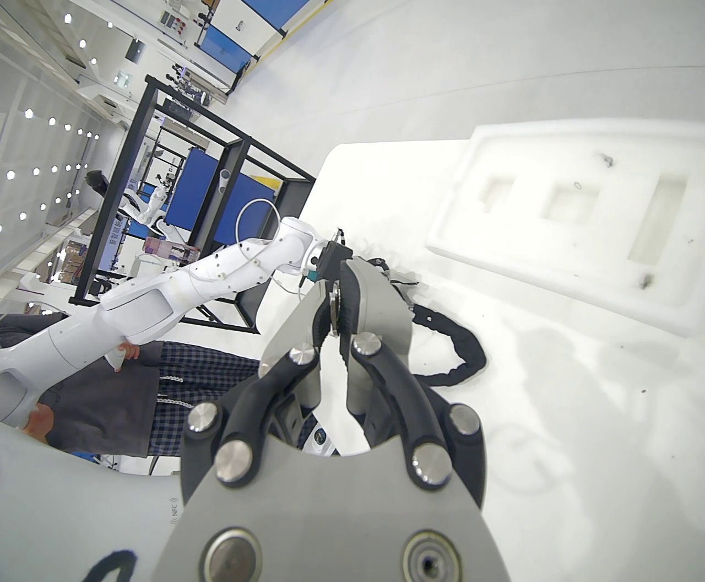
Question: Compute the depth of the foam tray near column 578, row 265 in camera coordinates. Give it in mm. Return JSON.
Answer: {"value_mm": 271}

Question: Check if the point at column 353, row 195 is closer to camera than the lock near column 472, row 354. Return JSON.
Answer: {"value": false}

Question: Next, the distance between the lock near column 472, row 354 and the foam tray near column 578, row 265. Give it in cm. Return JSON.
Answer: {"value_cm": 16}

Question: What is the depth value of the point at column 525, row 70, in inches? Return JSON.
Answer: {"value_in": 39}

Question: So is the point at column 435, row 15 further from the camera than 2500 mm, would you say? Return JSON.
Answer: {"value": false}

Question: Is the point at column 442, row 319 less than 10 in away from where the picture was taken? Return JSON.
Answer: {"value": false}

